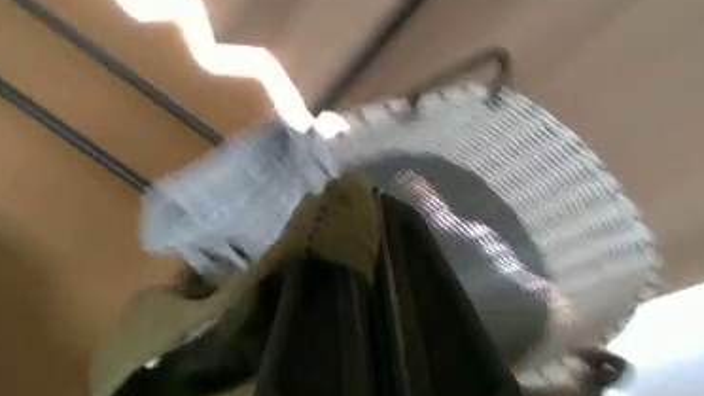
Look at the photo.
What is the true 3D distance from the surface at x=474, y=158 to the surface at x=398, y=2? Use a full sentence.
The real-world distance between the surface at x=474, y=158 and the surface at x=398, y=2 is approximately 34 centimeters.
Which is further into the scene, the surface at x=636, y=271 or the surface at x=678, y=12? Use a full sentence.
Of the pair the surface at x=636, y=271 and the surface at x=678, y=12, the one farther out is the surface at x=678, y=12.
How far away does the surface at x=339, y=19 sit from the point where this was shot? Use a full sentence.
The surface at x=339, y=19 lies at roughly 108 centimeters from the camera.
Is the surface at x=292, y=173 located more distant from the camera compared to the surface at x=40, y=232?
No.
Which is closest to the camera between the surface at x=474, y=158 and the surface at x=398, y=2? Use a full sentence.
Of the surface at x=474, y=158 and the surface at x=398, y=2, nearest the camera position is the surface at x=474, y=158.
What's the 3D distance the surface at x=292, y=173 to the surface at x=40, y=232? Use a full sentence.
In the real scene, the surface at x=292, y=173 and the surface at x=40, y=232 are separated by 48 centimeters, point to point.
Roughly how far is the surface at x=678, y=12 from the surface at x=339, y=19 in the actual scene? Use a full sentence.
A string stretched from the surface at x=678, y=12 to the surface at x=339, y=19 would measure 51 centimeters.
